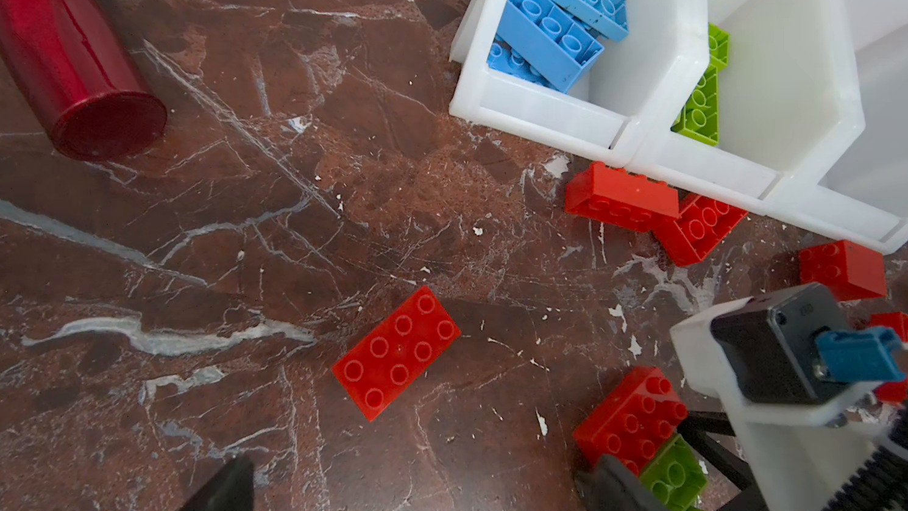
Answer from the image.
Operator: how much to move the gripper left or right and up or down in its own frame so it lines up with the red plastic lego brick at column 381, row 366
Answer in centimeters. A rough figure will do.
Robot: 2 left, 5 down
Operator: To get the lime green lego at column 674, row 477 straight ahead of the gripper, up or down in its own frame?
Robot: down
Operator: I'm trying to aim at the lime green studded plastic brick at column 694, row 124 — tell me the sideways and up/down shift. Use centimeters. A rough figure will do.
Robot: 20 right, 3 up
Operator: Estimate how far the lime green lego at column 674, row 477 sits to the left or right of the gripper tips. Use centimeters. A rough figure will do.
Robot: 15 right
